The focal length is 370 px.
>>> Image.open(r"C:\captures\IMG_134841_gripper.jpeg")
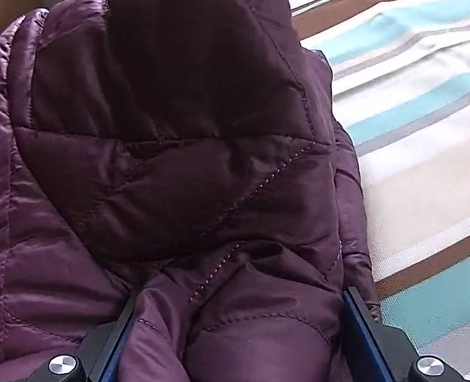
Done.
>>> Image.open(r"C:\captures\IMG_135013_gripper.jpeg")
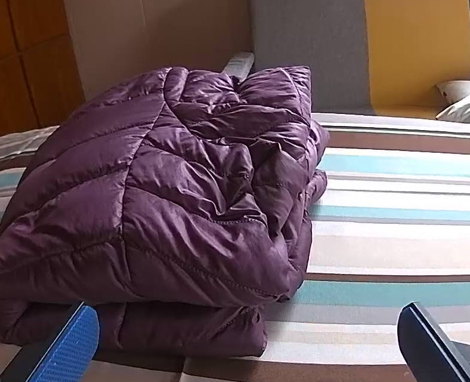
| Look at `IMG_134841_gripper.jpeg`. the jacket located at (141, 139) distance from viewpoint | 12 cm |
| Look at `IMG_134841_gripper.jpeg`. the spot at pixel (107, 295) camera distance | 11 cm |
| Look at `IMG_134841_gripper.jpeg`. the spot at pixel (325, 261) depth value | 11 cm |
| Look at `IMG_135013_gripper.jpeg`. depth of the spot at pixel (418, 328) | 9 cm |
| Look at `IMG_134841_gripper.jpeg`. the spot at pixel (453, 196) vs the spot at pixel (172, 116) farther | the spot at pixel (453, 196) |
